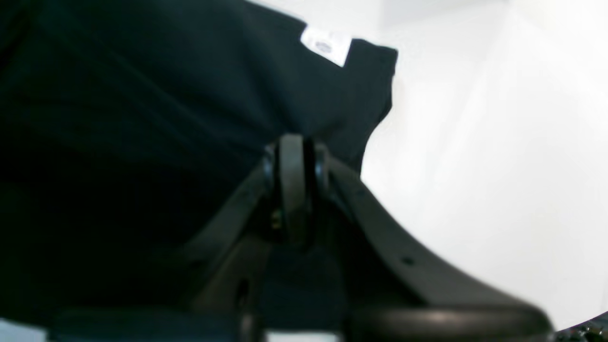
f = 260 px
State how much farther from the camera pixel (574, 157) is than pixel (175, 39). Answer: approx. 141 millimetres
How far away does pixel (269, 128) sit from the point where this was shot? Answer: approx. 175 millimetres
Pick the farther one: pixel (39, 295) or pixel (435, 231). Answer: pixel (435, 231)
